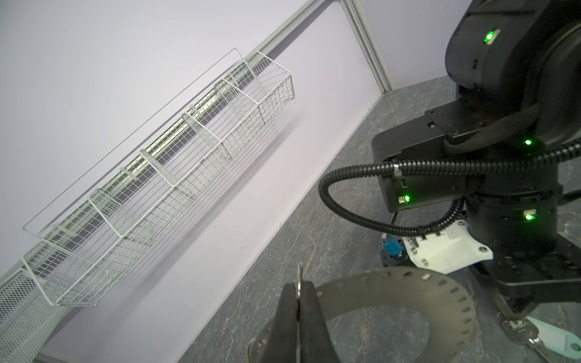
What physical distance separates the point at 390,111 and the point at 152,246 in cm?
79.7

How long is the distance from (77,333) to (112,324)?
5.8cm

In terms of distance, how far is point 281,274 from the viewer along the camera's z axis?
0.499m

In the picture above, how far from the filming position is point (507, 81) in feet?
0.388

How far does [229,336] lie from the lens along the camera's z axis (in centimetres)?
47.3

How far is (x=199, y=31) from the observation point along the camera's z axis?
19.23 inches

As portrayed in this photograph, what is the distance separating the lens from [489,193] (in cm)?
16.1

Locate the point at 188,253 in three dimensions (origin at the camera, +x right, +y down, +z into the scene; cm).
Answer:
(-28.4, 18.8, 54.7)

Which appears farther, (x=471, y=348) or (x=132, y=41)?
(x=132, y=41)

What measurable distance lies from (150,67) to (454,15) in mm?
788

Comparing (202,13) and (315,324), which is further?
(202,13)

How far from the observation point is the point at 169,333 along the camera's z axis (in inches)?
21.15

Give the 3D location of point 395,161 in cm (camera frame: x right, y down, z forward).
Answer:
(7.8, -1.3, 15.7)

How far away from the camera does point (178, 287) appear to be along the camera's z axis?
54.2cm

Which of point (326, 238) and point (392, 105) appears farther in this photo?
point (392, 105)

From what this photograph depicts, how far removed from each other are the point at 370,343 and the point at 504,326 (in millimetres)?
158

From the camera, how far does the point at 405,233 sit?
7.74 inches
